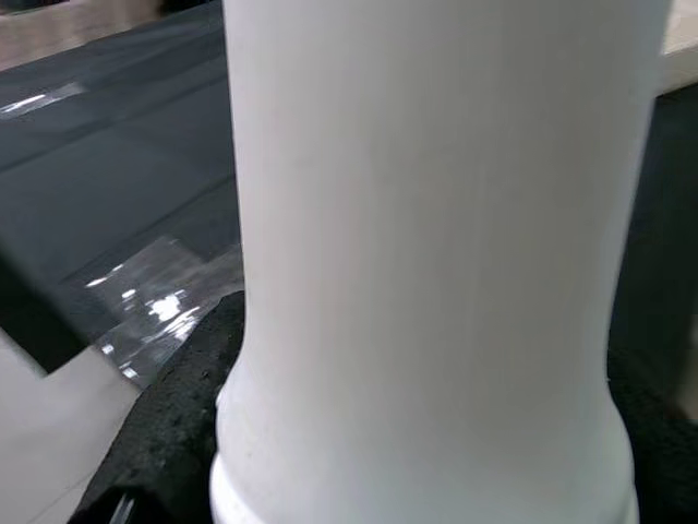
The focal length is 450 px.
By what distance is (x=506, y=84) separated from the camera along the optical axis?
4.8cm

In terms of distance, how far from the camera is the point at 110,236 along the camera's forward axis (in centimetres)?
28.9

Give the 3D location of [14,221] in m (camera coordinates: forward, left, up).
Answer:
(0.321, 0.248, 0.030)

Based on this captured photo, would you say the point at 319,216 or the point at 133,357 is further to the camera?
the point at 133,357

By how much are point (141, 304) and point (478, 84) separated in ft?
0.77

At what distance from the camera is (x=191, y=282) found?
246mm

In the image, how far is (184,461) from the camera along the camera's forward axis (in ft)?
0.19

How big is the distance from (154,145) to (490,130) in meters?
0.39

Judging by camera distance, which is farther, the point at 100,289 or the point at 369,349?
the point at 100,289

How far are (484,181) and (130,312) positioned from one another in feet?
0.76

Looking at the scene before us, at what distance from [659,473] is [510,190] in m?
0.04

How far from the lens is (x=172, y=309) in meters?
0.23

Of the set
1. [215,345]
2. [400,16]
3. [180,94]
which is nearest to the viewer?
[400,16]

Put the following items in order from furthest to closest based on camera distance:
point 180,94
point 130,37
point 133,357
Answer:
point 130,37 → point 180,94 → point 133,357

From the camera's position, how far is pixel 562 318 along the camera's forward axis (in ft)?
0.20

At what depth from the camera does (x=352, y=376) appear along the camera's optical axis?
57 millimetres

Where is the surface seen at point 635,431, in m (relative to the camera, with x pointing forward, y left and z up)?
(0.065, -0.041, -0.025)

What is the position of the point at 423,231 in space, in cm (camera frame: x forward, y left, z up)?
(5.2, -0.8, 0.3)

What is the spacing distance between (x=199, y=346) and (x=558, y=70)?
0.206 ft

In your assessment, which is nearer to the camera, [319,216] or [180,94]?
[319,216]

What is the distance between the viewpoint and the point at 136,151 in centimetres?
37.7

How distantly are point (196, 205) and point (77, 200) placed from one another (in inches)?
4.06

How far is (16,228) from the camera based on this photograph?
0.31 metres
